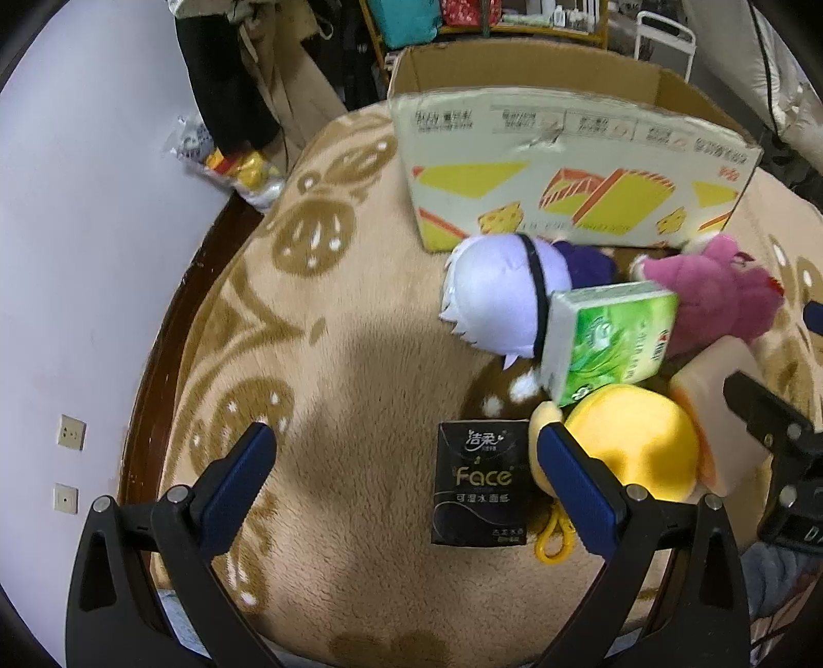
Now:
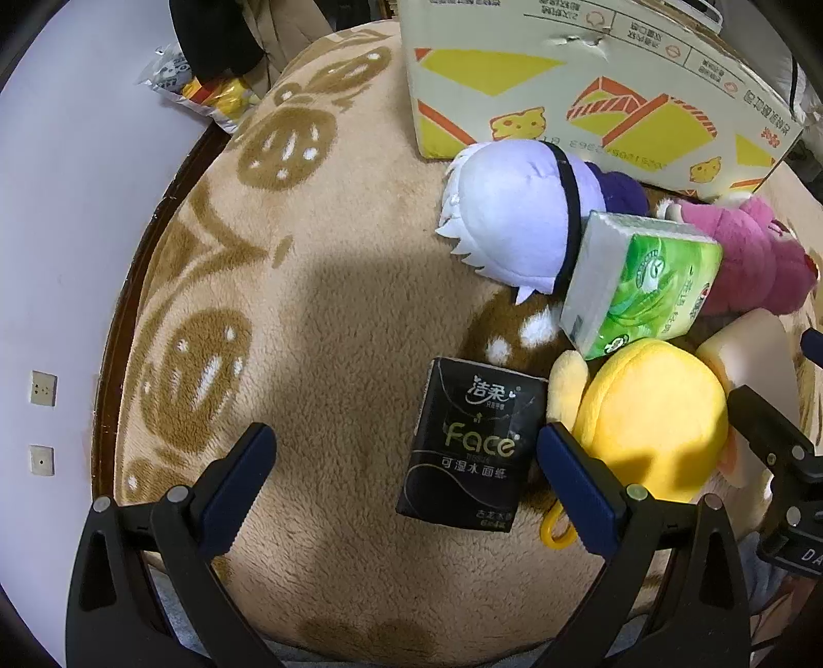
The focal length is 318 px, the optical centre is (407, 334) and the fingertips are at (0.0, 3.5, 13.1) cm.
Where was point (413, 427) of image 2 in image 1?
[427, 469]
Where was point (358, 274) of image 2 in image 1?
[380, 351]
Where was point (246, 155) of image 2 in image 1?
[278, 242]
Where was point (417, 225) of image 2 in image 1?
[425, 309]
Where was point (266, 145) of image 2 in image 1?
[295, 234]
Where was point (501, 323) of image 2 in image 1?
[493, 384]
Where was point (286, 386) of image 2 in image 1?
[325, 440]
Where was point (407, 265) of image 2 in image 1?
[418, 342]
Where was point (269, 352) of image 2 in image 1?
[310, 413]
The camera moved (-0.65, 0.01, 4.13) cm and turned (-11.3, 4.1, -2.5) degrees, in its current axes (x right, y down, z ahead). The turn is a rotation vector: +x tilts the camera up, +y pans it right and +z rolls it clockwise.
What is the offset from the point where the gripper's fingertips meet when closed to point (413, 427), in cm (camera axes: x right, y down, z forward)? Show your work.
Match in image 1: (427, 469)
Lens distortion: too large to triangulate
Depth by eye: about 13.4 cm
Right of the camera = (x - centre x) * depth / focal length = (413 - 407) * 13.4 / 318 = 0.3 cm
Down from the camera = (y - centre y) * depth / focal length = (427 - 334) * 13.4 / 318 = 3.9 cm
From the fingertips = (right, down, depth) - fingertips = (0.3, 3.9, 13.4) - (0.0, 3.5, 13.1) = (0.3, 0.4, 0.3) cm
Would closing now pinch that exact spot? yes
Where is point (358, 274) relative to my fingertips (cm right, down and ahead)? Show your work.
Match in image 1: (380, 351)
Lens distortion: too large to triangulate
Depth by eye: about 15.4 cm
Right of the camera = (x - centre x) * depth / focal length = (358 - 407) * 15.4 / 318 = -2.4 cm
Down from the camera = (y - centre y) * depth / focal length = (274 - 334) * 15.4 / 318 = -2.9 cm
From the fingertips = (right, down, depth) - fingertips = (-2.4, -2.9, 15.4) - (0.0, 3.5, 13.1) = (-2.4, -6.4, 2.3) cm
Would closing now pinch that exact spot? no
